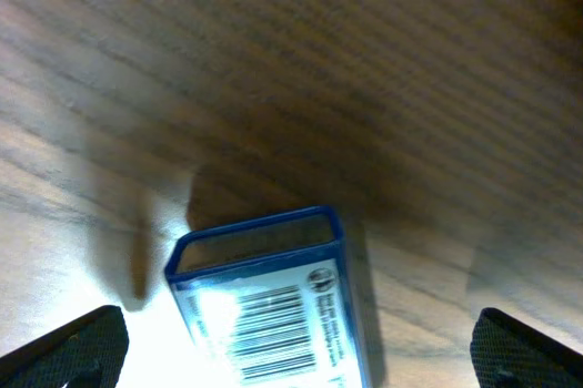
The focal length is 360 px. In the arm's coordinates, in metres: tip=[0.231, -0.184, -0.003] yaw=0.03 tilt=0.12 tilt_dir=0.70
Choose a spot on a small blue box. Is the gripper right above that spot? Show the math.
Small blue box: pixel (257, 275)
Going straight down, the gripper lands at: (292, 327)
Error right in the picture ≈ -0.008 m
Error up in the picture ≈ 0.023 m
Picture right, in the arm's axes = (cos(yaw), sin(yaw)) = (cos(0.03), sin(0.03)) = (1.000, 0.030)
Picture up, in the arm's axes = (-sin(yaw), cos(yaw)) = (-0.030, 1.000)
Move = error right × picture right + error up × picture up = -0.008 × (1.000, 0.030) + 0.023 × (-0.030, 1.000) = (-0.009, 0.023) m
New position = tip + move = (0.231, -0.184) + (-0.009, 0.023) = (0.222, -0.161) m
Distance to move = √((-0.009)² + 0.023²) = 0.025 m
Lined up (within 0.02 m)? 0.025 ≥ 0.02, so no
